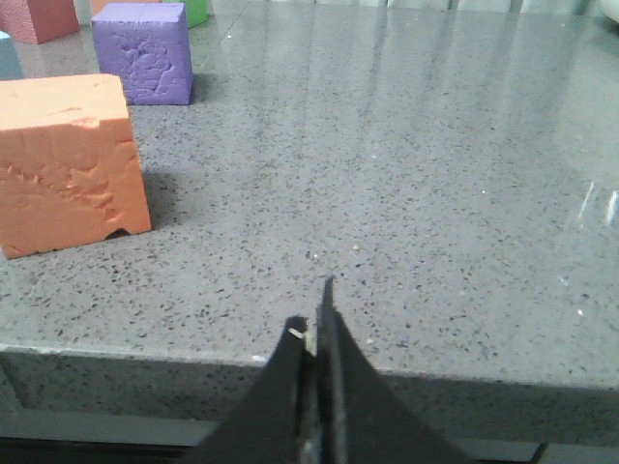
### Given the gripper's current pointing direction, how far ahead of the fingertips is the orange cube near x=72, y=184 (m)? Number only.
0.10

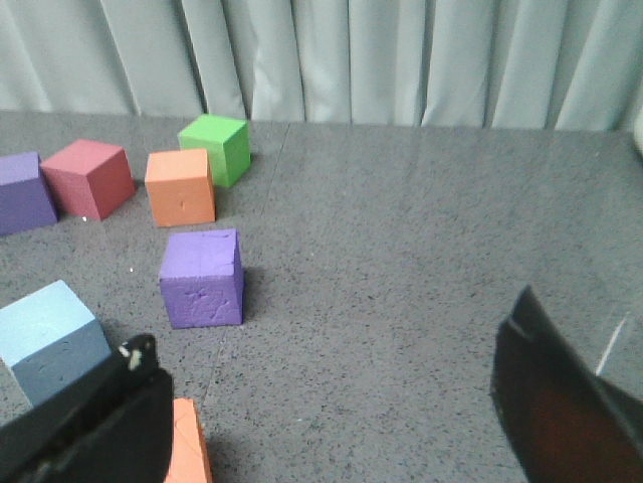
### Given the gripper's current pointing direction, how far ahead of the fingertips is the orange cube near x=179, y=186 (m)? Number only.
0.39

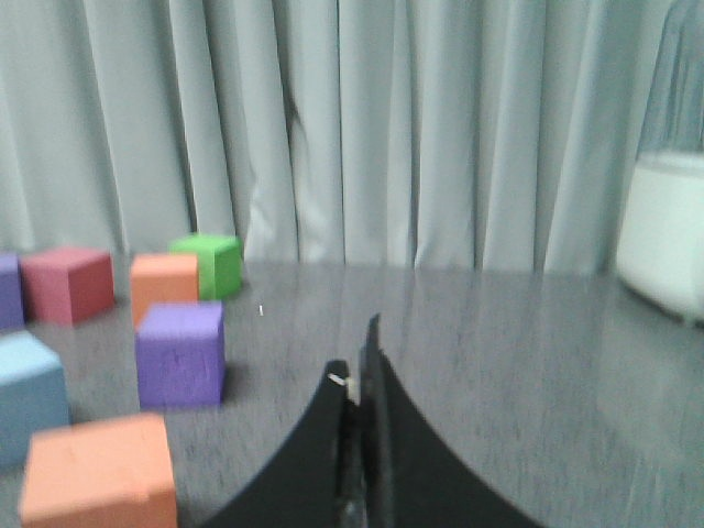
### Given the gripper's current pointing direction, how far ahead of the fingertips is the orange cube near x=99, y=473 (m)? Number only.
0.10

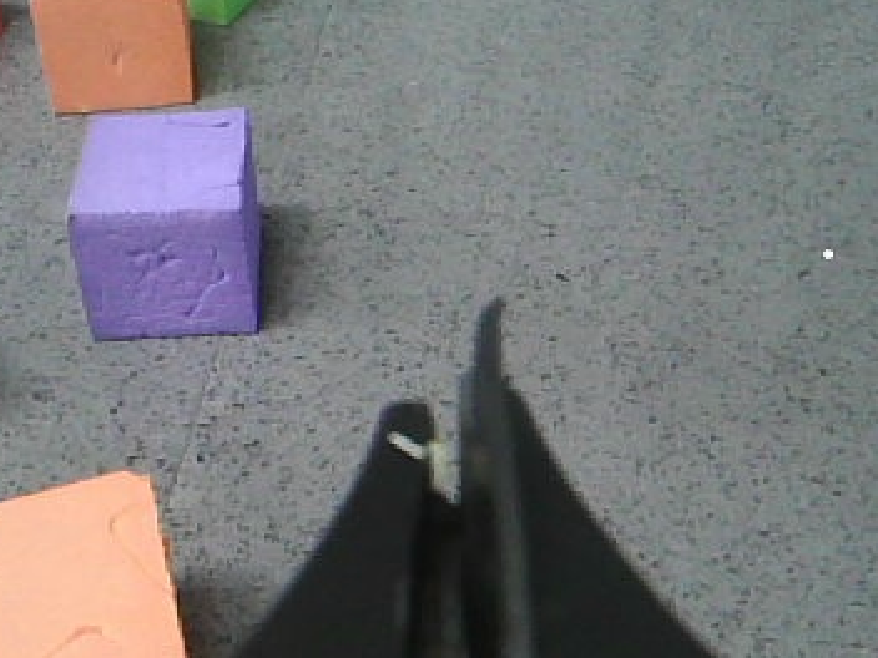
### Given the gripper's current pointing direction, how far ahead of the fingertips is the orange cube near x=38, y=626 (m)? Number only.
0.13

